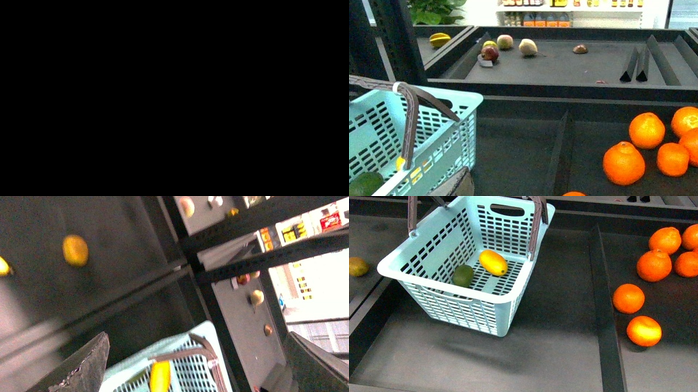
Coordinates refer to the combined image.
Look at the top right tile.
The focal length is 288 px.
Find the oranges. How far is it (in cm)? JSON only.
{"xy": [676, 145], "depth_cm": 69.0}
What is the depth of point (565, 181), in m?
0.670
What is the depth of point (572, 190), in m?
0.665
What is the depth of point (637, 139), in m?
0.762
